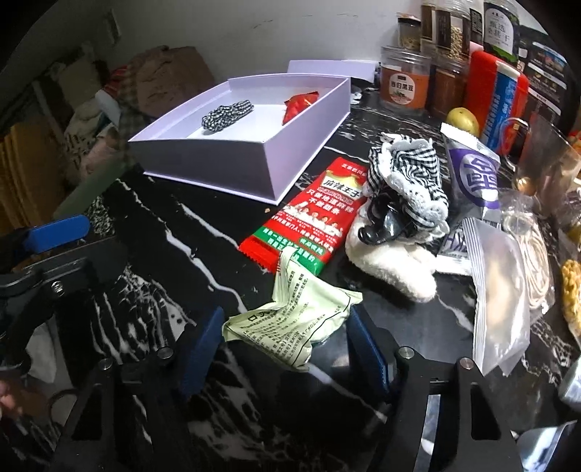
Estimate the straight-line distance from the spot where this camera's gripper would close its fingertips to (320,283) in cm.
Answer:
2.7

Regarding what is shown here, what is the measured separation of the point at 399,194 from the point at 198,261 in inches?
5.59

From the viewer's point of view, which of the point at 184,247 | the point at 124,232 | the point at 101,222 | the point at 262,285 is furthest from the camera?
the point at 101,222

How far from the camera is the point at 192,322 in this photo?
13.2 centimetres

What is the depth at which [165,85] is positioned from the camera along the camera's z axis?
0.563 m

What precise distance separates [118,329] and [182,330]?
0.066 meters

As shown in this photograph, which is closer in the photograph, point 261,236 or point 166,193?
point 261,236

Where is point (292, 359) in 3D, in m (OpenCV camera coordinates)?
(0.003, 0.056, 0.103)

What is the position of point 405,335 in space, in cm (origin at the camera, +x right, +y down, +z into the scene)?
(6.9, 5.1, 11.1)

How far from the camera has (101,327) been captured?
134 millimetres

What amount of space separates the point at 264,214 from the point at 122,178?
10.89 inches

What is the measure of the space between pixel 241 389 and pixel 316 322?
5.8 centimetres

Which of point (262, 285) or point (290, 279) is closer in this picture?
point (290, 279)

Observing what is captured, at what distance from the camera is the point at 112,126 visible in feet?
2.228

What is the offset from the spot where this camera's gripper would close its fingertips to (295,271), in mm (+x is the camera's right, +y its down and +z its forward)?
(4, -24, -7)

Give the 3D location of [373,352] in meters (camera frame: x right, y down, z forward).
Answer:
(0.034, 0.040, 0.075)

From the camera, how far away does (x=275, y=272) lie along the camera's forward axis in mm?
144

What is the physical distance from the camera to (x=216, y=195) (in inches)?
7.95

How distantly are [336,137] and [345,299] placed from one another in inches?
8.01

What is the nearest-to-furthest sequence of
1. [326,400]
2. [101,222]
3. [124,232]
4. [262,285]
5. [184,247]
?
[326,400]
[262,285]
[184,247]
[124,232]
[101,222]

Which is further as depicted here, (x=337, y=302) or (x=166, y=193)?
(x=166, y=193)

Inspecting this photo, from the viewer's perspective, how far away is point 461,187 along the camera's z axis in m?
0.122

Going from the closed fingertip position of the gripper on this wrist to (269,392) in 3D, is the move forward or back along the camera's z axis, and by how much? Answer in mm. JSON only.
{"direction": "back", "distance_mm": 26}

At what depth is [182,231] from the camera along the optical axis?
0.182 m

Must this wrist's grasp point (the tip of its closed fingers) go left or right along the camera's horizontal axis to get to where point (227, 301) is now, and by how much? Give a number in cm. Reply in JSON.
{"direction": "left", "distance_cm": 3.9}

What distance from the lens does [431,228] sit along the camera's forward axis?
0.091 m

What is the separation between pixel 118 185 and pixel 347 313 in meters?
0.354
